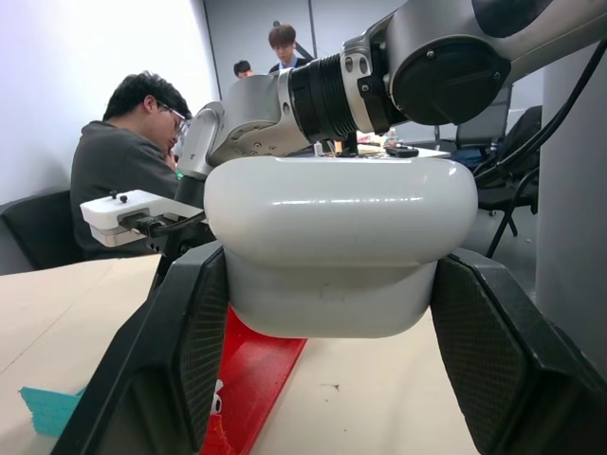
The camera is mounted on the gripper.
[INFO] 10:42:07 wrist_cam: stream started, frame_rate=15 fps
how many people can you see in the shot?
Three
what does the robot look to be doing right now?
Gripping a white object
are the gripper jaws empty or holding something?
Holding something
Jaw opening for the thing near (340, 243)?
About 4.8 cm.
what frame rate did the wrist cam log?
The wrist cam logged a frame rate of 15 fps.
